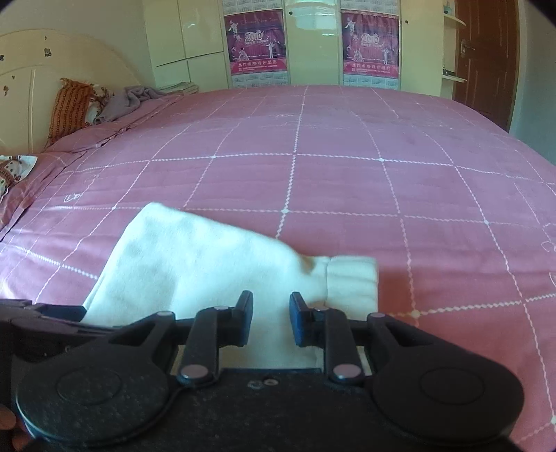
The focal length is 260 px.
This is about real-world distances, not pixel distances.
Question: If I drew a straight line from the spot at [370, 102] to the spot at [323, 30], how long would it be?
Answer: 37.6 inches

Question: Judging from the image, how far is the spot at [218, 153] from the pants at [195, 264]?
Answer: 11.9 inches

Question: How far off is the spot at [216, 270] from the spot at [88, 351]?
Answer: 7.0 inches

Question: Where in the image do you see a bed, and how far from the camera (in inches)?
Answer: [347, 173], 15.4 inches

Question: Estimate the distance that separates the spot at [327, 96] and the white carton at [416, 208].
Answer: I can't spot any white carton.

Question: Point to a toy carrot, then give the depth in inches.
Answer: No toy carrot in view, so I can't say.

